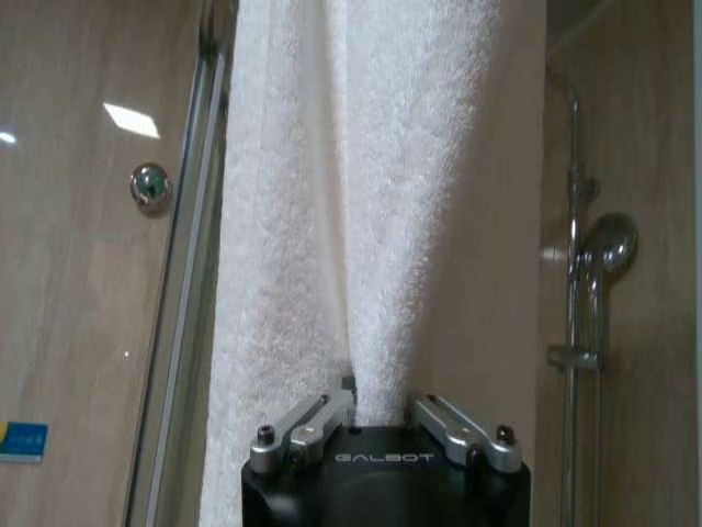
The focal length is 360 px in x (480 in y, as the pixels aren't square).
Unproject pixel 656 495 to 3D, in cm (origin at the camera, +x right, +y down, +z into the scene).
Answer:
(48.8, 28.2, 58.0)

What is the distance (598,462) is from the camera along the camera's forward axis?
0.663 meters

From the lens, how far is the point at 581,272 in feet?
2.424

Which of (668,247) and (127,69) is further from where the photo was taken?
(127,69)

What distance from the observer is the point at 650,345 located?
0.614 meters

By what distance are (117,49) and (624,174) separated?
1139 mm

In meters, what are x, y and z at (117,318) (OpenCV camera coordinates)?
(-0.533, 0.089, 0.785)

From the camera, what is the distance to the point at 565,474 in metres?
0.721

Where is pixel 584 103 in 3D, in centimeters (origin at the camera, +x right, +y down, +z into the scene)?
(50.2, -26.8, 78.8)

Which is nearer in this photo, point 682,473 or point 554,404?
point 682,473

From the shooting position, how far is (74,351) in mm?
757

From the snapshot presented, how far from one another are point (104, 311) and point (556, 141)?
105.4cm

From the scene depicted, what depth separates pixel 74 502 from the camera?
0.737 metres

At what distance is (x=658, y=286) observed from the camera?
2.021ft

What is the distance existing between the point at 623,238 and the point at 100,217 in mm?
1084

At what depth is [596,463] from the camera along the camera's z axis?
667 millimetres

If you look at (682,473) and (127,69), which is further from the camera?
(127,69)

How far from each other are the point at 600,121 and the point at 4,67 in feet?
4.283

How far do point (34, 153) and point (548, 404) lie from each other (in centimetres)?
120.4

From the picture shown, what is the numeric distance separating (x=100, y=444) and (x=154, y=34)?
728 millimetres

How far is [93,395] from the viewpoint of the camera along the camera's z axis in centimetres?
76.2
